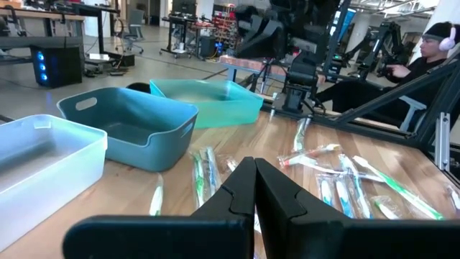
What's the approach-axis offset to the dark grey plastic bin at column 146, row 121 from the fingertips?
36.5cm.
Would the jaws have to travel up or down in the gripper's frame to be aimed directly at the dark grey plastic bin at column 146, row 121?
Down.
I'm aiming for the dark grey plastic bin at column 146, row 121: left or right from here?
Left.
